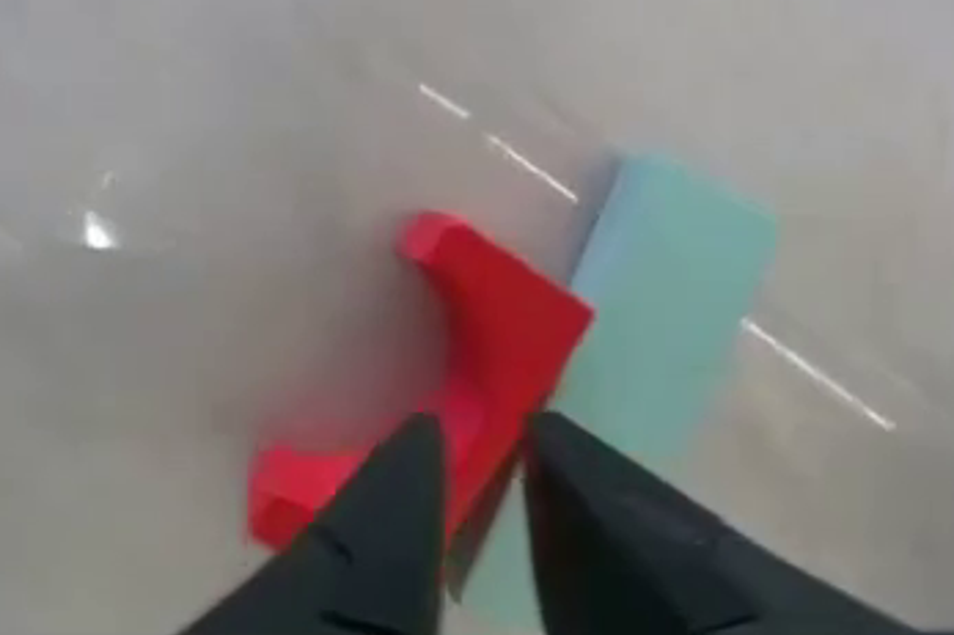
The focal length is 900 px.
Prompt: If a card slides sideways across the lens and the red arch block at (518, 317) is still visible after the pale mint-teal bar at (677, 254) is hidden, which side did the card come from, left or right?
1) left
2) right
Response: 2

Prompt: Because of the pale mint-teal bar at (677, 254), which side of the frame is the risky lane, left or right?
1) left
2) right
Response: 2

